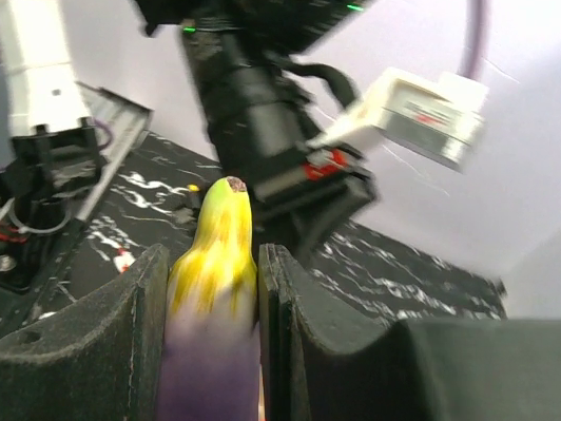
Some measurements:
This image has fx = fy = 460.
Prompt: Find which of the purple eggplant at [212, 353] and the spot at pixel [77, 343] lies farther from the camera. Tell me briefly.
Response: The purple eggplant at [212, 353], by depth.

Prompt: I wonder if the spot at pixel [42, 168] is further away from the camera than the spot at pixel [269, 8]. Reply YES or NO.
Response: YES

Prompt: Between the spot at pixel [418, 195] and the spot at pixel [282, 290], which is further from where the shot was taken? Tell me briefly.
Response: The spot at pixel [418, 195] is further away.

